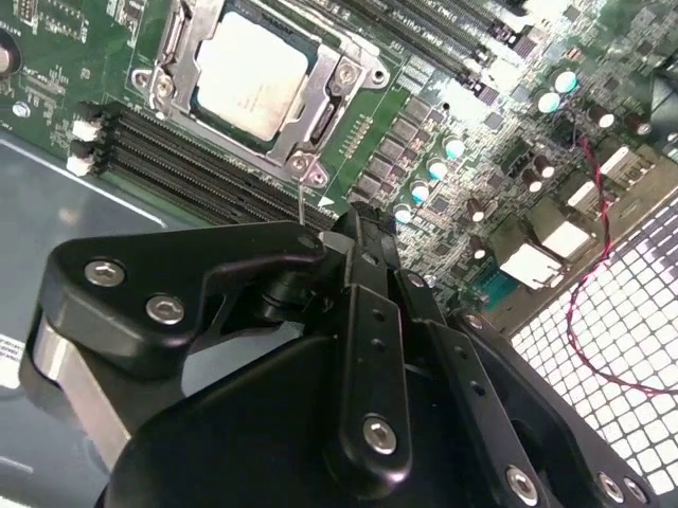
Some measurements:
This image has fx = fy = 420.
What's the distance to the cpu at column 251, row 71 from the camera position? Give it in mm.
about 178 mm

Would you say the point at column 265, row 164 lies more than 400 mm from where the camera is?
no

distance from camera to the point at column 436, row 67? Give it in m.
about 0.175 m

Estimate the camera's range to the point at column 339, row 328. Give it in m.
about 0.088 m

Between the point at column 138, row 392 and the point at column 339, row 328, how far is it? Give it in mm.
about 39 mm

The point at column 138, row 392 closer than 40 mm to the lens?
no

